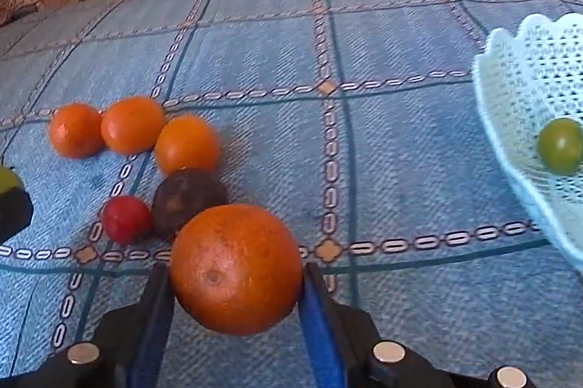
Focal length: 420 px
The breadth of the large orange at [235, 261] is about 3.6 centimeters.
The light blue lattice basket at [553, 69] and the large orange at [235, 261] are 23.1 centimeters apart.
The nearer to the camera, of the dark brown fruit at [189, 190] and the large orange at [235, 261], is the large orange.
